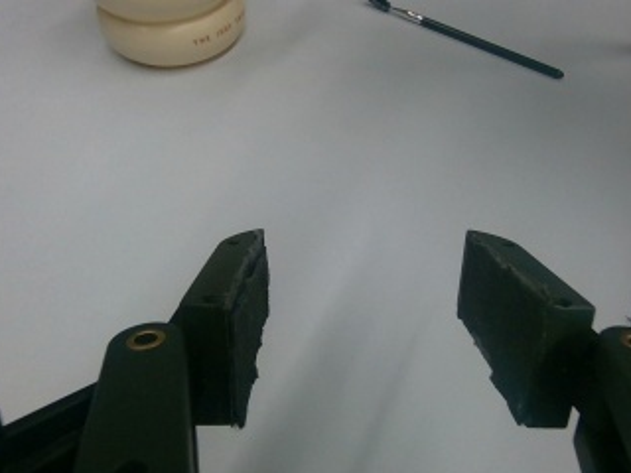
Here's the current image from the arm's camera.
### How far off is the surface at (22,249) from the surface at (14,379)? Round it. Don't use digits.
three inches

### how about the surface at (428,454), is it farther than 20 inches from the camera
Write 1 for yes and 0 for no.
0

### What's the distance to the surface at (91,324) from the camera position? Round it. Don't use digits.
eight inches

